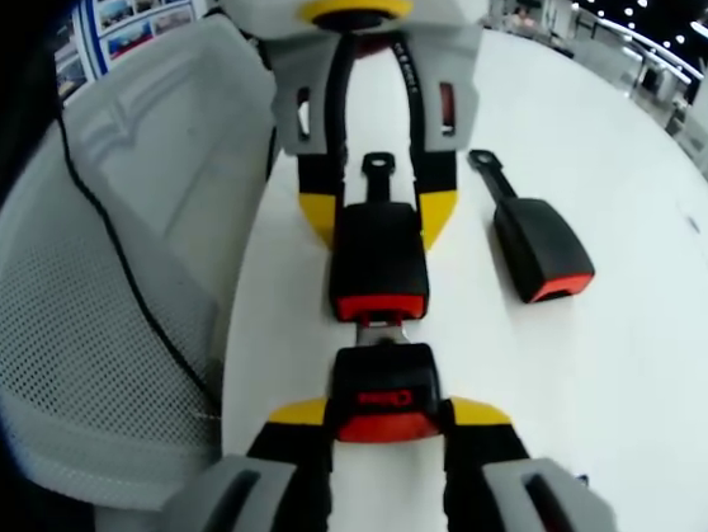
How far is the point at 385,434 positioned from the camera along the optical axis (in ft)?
0.324

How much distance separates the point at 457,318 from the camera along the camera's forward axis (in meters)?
0.144

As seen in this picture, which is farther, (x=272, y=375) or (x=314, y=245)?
(x=314, y=245)

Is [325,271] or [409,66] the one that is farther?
[325,271]

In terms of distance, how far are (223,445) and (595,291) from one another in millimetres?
269

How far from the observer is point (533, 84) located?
371mm

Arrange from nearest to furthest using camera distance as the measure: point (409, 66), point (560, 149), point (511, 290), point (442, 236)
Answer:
point (409, 66)
point (511, 290)
point (442, 236)
point (560, 149)

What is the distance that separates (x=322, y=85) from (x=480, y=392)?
170 mm

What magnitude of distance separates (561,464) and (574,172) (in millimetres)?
281

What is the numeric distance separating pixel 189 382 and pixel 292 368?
0.081 metres

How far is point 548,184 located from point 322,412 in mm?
260

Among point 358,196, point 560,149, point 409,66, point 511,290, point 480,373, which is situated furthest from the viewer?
point 560,149

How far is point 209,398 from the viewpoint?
0.150 m

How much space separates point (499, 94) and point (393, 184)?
31.1 cm

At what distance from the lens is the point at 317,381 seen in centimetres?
13.4

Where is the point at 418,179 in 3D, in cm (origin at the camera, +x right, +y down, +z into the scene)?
(3.2, -4.4, 12.9)

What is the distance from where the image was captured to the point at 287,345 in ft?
0.482

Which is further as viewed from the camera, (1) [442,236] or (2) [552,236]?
(1) [442,236]

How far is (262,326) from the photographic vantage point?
155 mm

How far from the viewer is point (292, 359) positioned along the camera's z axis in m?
0.142

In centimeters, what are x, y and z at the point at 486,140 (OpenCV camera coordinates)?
(13.8, -13.8, 24.0)

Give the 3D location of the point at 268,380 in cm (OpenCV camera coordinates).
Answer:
(-5.0, 6.4, 13.7)

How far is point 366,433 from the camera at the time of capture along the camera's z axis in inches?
3.92
